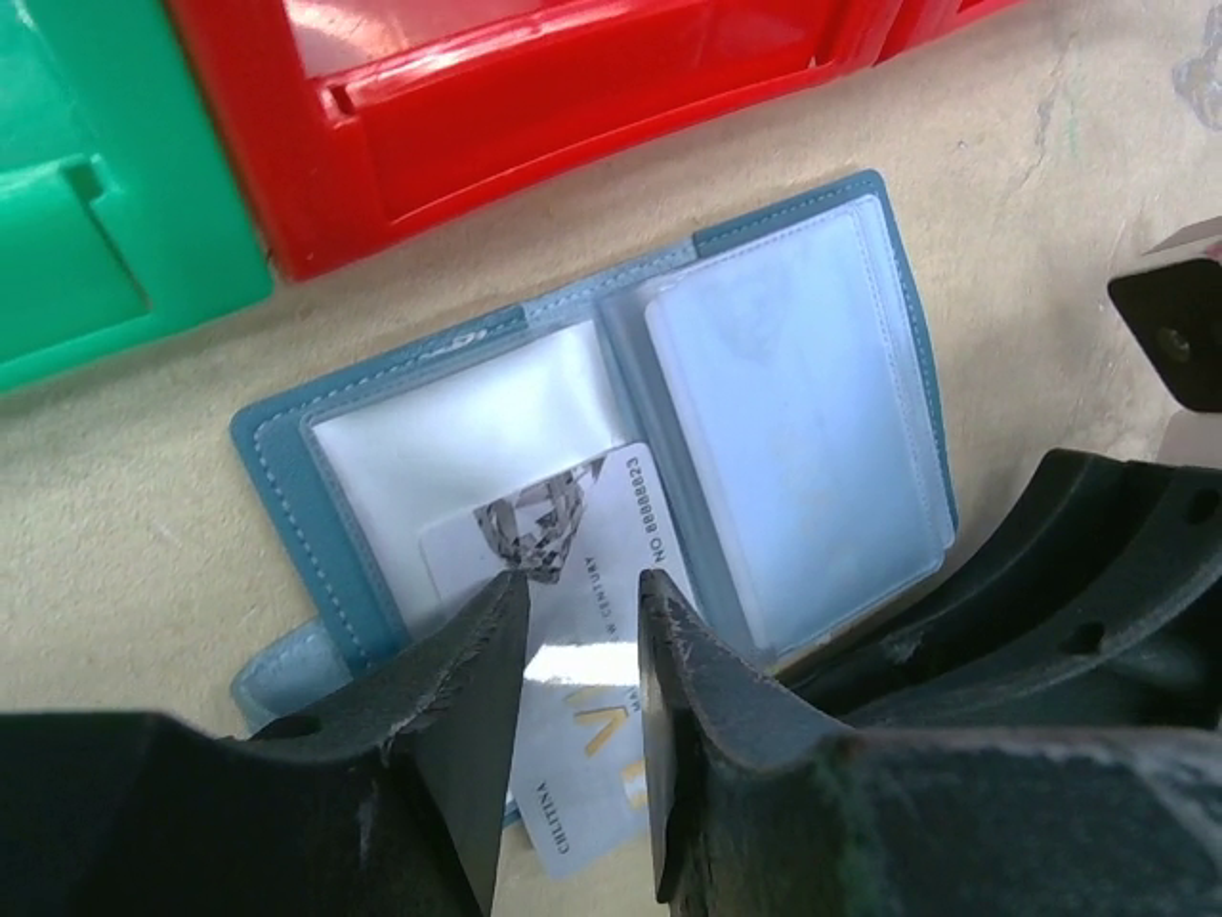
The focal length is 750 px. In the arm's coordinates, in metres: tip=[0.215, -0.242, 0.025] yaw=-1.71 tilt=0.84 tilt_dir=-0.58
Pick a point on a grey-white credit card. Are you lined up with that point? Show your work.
Grey-white credit card: at (592, 526)
Where the gripper would land if it went straight down: (563, 580)
Error right in the picture ≈ 0.007 m
Error up in the picture ≈ 0.011 m
Picture right, in the arm's axes = (cos(yaw), sin(yaw)) = (cos(-1.71), sin(-1.71)) = (-0.139, -0.990)
Picture up, in the arm's axes = (-sin(yaw), cos(yaw)) = (0.990, -0.139)
Move = error right × picture right + error up × picture up = 0.007 × (-0.139, -0.990) + 0.011 × (0.990, -0.139) = (0.010, -0.008) m
Goal = tip + move = (0.215, -0.242) + (0.010, -0.008) = (0.225, -0.250) m
Length of the move = √(0.010² + (-0.008)²) = 0.013 m
Lined up (within 0.02 m)? 0.013 < 0.02, so yes
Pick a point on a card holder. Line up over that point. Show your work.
Card holder: at (757, 348)
Where the gripper would land if it went straight down: (563, 580)
Error right in the picture ≈ 0.043 m
Error up in the picture ≈ 0.048 m
Picture right, in the arm's axes = (cos(yaw), sin(yaw)) = (cos(-1.71), sin(-1.71)) = (-0.139, -0.990)
Picture up, in the arm's axes = (-sin(yaw), cos(yaw)) = (0.990, -0.139)
Move = error right × picture right + error up × picture up = 0.043 × (-0.139, -0.990) + 0.048 × (0.990, -0.139) = (0.042, -0.049) m
Goal = tip + move = (0.215, -0.242) + (0.042, -0.049) = (0.257, -0.291) m
Length of the move = √(0.042² + (-0.049)²) = 0.065 m
Lined up before moving (within 0.02 m)? 0.065 ≥ 0.02, so no
